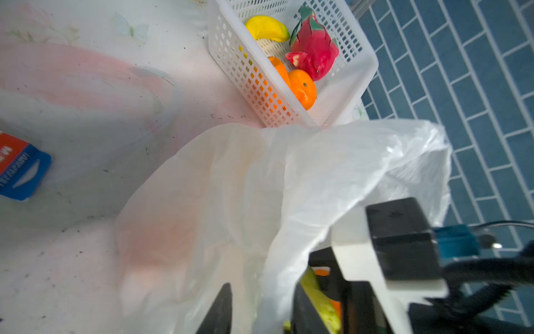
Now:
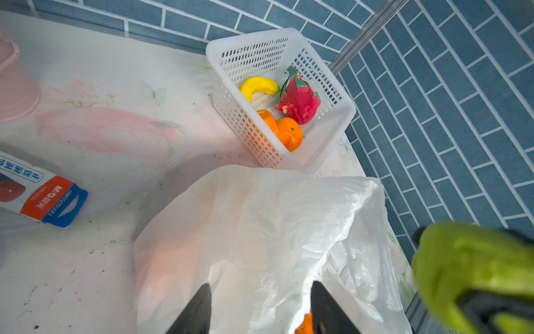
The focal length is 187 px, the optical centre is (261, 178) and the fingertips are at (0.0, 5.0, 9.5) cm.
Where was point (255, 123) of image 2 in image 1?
[264, 71]
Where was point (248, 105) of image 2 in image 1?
[256, 47]
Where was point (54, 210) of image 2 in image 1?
[6, 179]
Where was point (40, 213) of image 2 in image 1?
out of view
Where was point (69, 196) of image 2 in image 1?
[25, 161]
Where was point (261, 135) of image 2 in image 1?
[270, 88]
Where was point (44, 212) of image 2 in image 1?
out of view
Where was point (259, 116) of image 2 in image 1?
[269, 63]
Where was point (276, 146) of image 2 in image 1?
[288, 101]
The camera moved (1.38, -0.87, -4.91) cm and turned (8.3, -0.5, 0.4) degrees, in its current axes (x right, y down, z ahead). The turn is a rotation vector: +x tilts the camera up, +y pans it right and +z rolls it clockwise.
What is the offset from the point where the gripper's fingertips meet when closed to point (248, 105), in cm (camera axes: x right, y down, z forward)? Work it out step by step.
Same point in image 1: (256, 47)
Lens distortion: small
Corrected for the turn = (256, 47) rotated by (-8.3, 0.5, -0.4) degrees = (257, 84)
Shift in y = 84 - 105 = -21 px
Pixels from centre = 84 - 178 = -94 px
Depth = (focal length * move down - pixels from centre * move ahead) / shift = (187 * (-0.87) - (-94) * (-4.91)) / (-21) = (-162.69 - 461.54) / (-21) = -624.23 / (-21) = 29.7 cm
Right of the camera: about -2.1 cm
Down from the camera: about -11.0 cm
From the fingertips = (right, down, depth) - fingertips = (-2.1, -11.0, 29.7) - (0.0, 5.0, 9.5) = (-2.1, -16.0, 20.2) cm
Between the fingers? no
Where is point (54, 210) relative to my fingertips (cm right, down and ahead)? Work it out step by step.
Same point in image 1: (6, 179)
Lens distortion: small
Corrected for the turn = (6, 179) rotated by (-8.3, 0.5, -0.4) degrees = (8, 208)
Shift in x = 8 - 54 = -46 px
Pixels from centre = 8 - 261 = -253 px
Depth = (focal length * move right - pixels from centre * move ahead) / shift = (187 * 1.38 - (-253) * (-4.91)) / (-46) = (258.06 - 1242.23) / (-46) = -984.17 / (-46) = 21.4 cm
Right of the camera: about -23.7 cm
Down from the camera: about 3.3 cm
From the fingertips = (right, down, depth) - fingertips = (-23.7, 3.3, 21.4) - (0.0, 5.0, 9.5) = (-23.7, -1.7, 11.9) cm
Between the fingers? no
